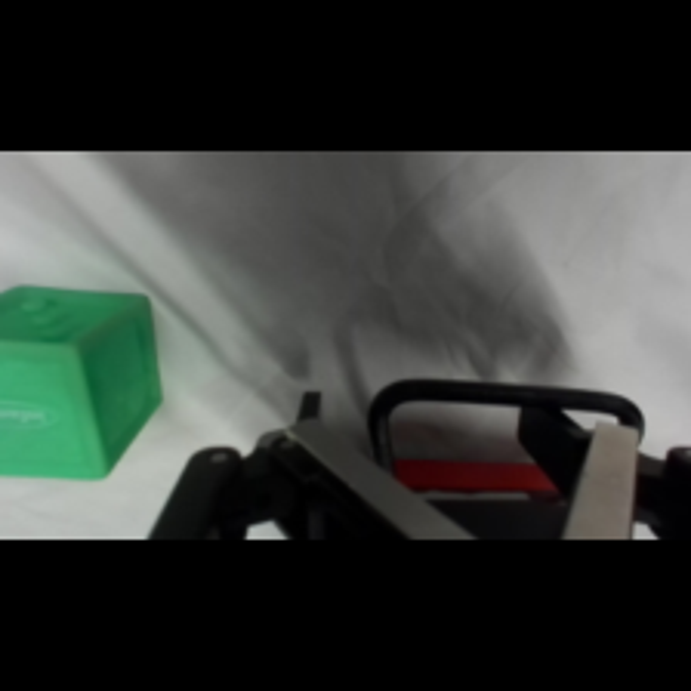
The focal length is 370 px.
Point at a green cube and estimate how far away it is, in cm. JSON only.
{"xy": [69, 384], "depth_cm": 12.0}
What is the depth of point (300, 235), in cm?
14.8
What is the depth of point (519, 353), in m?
0.17
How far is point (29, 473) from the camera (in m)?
0.13
